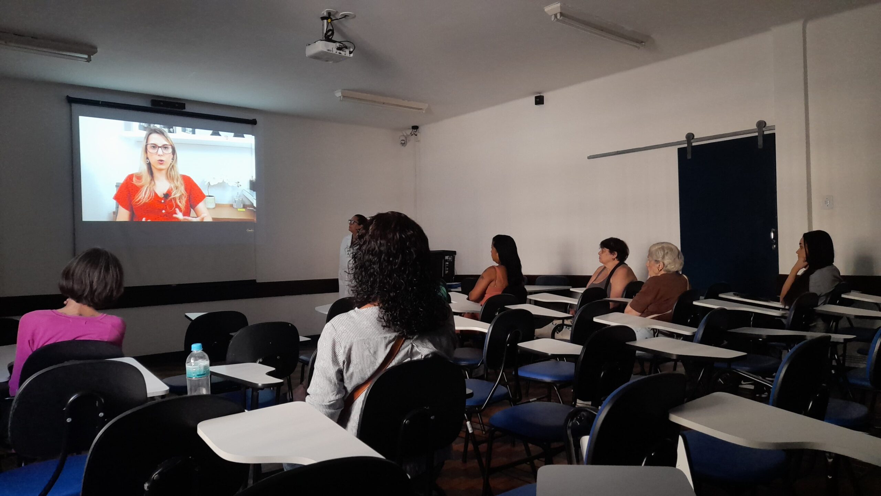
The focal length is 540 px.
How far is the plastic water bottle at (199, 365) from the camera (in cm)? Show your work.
Endpoints: (196, 343), (199, 394)
Real span ≈ 22.5 cm
Span in pixels = √((199 − 196)² + (394 − 343)²) = 51 px
Distance = focal length × real span / span in pixels = 540 × 22.5 / 51 = 238.2 cm
